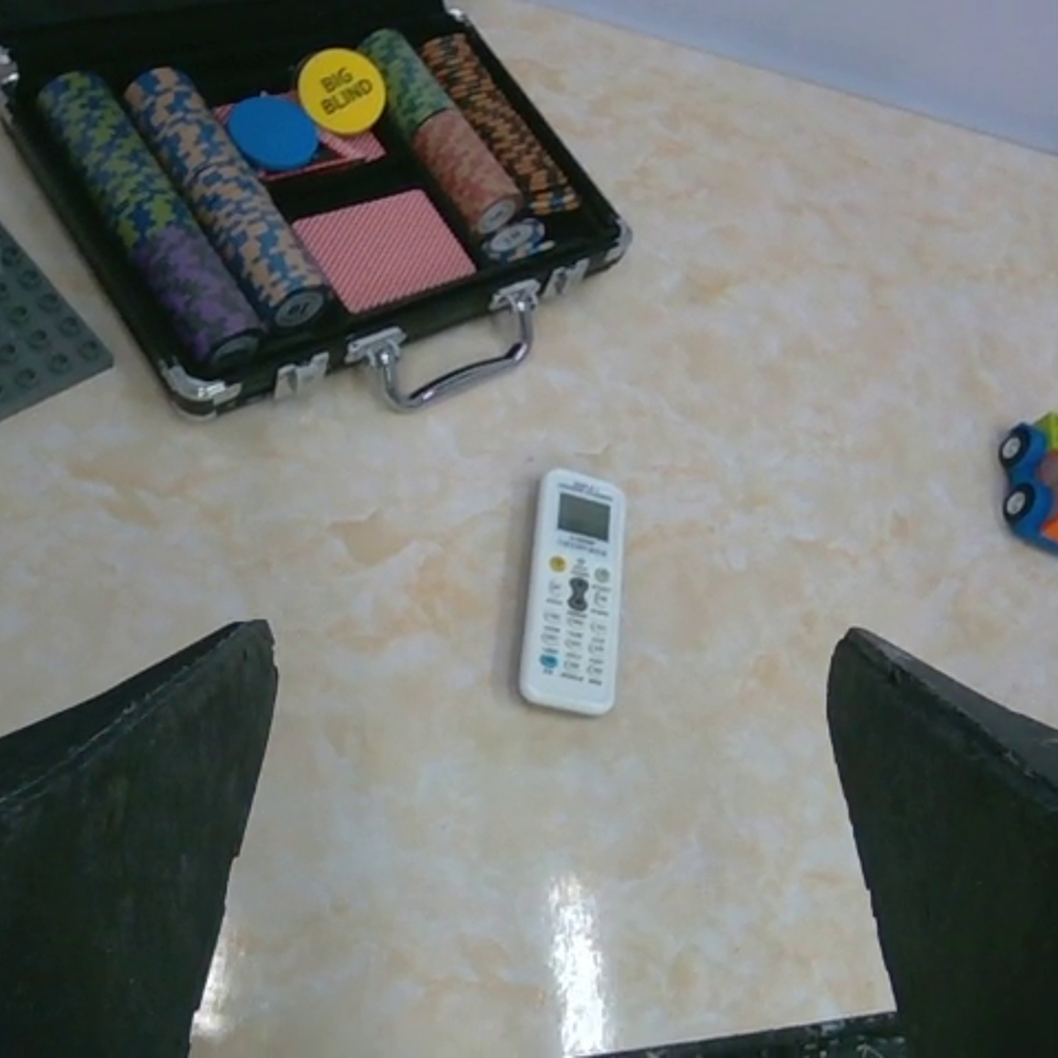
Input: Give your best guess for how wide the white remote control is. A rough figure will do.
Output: 48 millimetres
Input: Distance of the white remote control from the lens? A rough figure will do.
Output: 490 millimetres
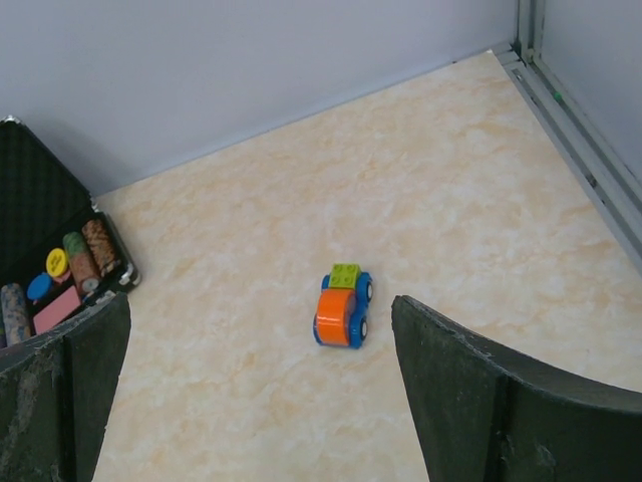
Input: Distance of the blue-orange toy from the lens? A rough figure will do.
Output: 471 millimetres
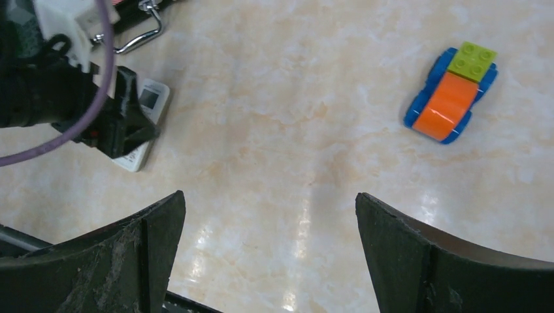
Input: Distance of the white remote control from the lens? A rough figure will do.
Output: 393 millimetres
